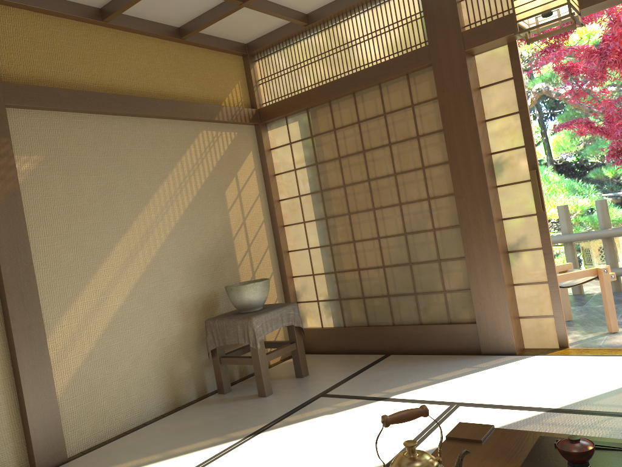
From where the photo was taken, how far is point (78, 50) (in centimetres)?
382

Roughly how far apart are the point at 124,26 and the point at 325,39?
1662mm

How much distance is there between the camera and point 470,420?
9.38ft

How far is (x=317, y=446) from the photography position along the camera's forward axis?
113 inches

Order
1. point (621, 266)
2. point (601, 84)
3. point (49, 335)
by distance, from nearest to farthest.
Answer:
point (49, 335), point (601, 84), point (621, 266)

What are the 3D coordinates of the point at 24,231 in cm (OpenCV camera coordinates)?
(-175, -1, 329)

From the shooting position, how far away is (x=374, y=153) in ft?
14.8

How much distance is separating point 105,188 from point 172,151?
703 millimetres

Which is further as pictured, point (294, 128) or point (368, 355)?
point (294, 128)

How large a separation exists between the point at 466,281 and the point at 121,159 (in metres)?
2.77

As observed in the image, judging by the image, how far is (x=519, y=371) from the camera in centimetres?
351

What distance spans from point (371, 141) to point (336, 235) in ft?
2.94

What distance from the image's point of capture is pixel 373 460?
2.58 meters

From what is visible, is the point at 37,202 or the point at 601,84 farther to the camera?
the point at 601,84

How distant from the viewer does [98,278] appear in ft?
12.2

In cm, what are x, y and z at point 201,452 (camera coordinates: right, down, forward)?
(-62, 125, 306)

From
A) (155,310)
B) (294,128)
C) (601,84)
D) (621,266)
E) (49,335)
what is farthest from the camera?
(621,266)

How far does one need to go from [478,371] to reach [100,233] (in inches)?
109

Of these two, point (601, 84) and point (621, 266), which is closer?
point (601, 84)

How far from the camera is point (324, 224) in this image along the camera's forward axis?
4.92m

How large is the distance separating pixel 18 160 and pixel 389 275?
288 centimetres

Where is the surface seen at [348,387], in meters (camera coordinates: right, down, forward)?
(0.27, 1.08, 3.81)

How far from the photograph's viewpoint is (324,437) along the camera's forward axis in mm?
2972
